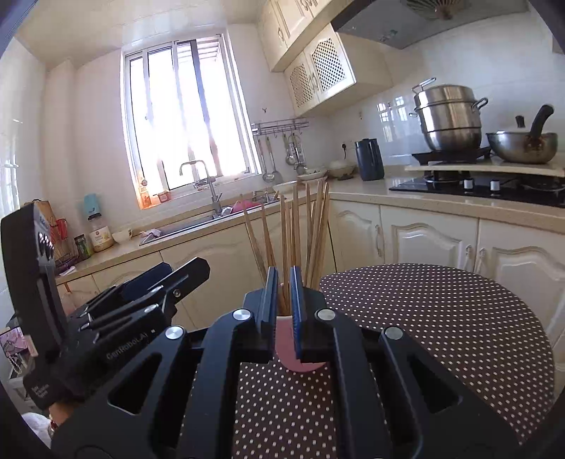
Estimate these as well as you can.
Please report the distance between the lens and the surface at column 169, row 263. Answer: Close to 88.9 centimetres.
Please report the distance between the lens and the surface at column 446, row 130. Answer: Close to 57.1 centimetres.
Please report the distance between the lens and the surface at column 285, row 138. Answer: Close to 161.6 centimetres.
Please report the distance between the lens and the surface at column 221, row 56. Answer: Close to 143.6 centimetres.
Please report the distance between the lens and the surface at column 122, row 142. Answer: Close to 116.4 centimetres.
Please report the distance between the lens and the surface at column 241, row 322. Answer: Close to 7.4 centimetres.
